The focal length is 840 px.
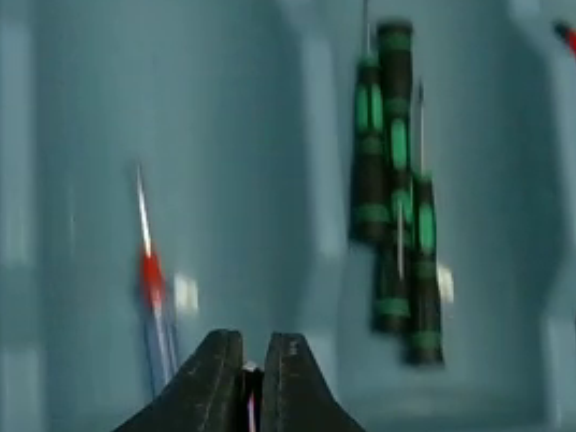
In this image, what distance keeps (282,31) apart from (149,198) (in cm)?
9.5

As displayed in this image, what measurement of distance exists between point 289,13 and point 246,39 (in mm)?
32

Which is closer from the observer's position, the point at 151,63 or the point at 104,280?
the point at 104,280

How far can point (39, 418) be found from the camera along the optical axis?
313 mm

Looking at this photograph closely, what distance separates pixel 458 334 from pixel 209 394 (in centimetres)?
32.1

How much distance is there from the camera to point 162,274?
0.37 metres

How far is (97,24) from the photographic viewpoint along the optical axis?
15.34 inches

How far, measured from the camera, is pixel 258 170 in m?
0.39

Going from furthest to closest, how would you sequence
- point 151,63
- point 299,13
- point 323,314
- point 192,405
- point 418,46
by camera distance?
1. point 418,46
2. point 151,63
3. point 299,13
4. point 323,314
5. point 192,405

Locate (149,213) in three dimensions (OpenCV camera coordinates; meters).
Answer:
(-0.063, -0.001, 0.379)

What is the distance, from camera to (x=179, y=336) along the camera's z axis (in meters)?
0.37

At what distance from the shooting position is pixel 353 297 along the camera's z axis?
0.40 m

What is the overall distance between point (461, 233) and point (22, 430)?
230mm

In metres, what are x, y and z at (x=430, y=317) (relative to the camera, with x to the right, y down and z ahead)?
(0.069, 0.049, 0.404)

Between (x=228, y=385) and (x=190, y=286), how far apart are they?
25.5 cm

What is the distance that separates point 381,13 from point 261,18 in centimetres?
7.9

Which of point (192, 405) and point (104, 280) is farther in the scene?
point (104, 280)

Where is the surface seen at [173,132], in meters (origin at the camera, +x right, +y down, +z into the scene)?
(-0.053, -0.038, 0.390)

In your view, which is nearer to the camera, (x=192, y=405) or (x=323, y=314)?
(x=192, y=405)

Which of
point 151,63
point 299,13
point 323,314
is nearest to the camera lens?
point 323,314

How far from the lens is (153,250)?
0.37m

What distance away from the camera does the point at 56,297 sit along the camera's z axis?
350mm

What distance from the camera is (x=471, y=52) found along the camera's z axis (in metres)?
0.44
